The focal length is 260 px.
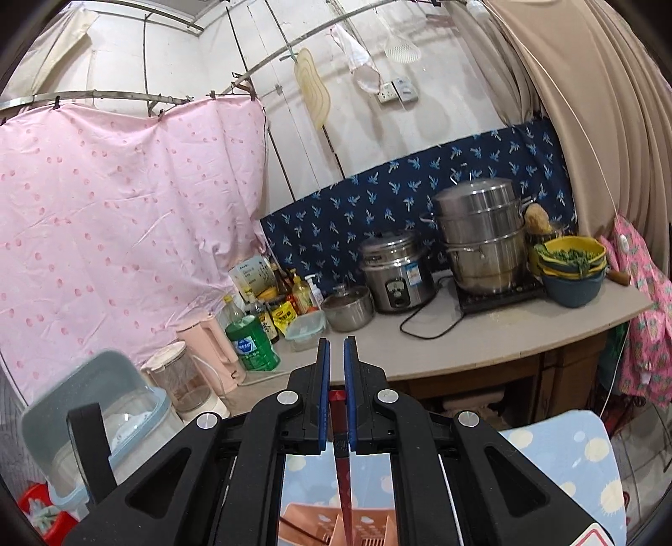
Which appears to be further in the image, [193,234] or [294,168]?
[294,168]

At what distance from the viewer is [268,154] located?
4.013 ft

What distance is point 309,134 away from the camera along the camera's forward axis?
1.130m

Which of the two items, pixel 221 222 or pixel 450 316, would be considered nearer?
pixel 450 316

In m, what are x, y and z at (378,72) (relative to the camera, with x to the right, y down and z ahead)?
(0.148, -0.766, 0.711)

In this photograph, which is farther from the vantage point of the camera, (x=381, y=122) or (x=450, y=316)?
(x=381, y=122)

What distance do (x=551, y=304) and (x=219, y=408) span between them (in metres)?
0.986

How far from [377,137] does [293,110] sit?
0.459 m

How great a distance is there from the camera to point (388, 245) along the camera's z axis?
84.4 cm

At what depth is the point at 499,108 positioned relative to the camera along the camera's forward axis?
791mm

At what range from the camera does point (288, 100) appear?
3.549ft

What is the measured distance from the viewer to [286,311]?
106.3cm

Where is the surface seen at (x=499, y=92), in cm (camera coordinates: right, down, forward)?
(69.9, -81.8, 73.0)

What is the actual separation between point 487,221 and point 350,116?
0.828m

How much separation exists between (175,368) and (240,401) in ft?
0.690

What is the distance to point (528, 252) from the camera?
0.721 meters

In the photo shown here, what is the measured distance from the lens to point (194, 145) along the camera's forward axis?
0.886 metres
